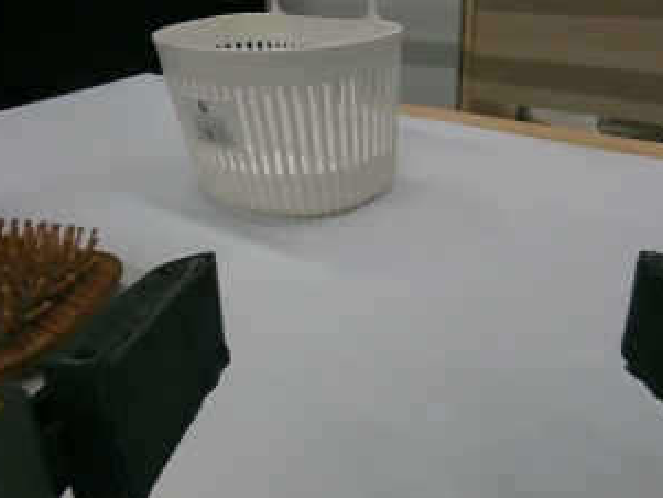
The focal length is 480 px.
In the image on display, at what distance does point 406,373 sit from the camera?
0.615 ft

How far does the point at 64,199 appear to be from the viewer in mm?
350

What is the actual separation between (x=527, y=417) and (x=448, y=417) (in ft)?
0.093

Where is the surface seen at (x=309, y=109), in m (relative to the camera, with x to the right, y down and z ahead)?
(-0.011, -0.075, 0.259)

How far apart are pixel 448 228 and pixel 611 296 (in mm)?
96

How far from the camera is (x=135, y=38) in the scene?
4.817 ft

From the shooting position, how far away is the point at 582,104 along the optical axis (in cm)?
127.7

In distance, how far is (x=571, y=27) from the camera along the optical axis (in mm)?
1192

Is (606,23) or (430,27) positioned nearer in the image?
(606,23)

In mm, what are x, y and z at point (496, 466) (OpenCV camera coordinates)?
(54, 71, 151)

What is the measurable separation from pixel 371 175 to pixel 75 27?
1.383 m

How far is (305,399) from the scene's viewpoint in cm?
18.3

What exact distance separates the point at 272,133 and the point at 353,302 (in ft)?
0.349

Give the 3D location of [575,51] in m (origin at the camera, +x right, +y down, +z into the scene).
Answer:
(0.659, -0.532, 1.216)

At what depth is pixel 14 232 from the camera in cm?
25.1

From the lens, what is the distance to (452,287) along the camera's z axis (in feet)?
0.756

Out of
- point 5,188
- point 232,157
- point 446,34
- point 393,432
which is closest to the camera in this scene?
point 393,432

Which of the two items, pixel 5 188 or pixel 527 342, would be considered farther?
pixel 5 188

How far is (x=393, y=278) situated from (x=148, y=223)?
164 mm

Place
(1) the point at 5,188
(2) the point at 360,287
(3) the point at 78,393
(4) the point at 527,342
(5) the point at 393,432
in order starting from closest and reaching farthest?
(3) the point at 78,393 < (5) the point at 393,432 < (4) the point at 527,342 < (2) the point at 360,287 < (1) the point at 5,188

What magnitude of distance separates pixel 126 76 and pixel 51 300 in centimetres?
145.5

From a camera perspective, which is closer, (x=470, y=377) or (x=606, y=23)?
(x=470, y=377)

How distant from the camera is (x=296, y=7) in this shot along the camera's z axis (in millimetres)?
1619
